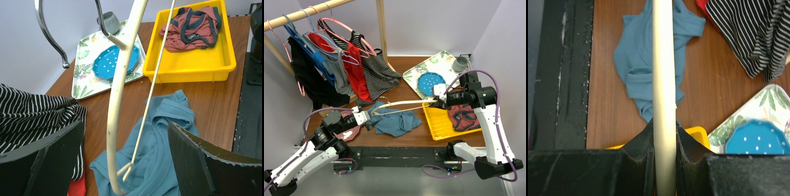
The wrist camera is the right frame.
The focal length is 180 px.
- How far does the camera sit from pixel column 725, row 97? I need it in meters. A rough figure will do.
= 0.47
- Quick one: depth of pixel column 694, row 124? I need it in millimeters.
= 447
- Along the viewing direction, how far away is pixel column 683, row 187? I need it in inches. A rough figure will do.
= 2
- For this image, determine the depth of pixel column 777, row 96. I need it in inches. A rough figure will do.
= 19
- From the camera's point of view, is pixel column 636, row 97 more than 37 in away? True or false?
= false
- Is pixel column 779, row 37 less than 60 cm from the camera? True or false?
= true
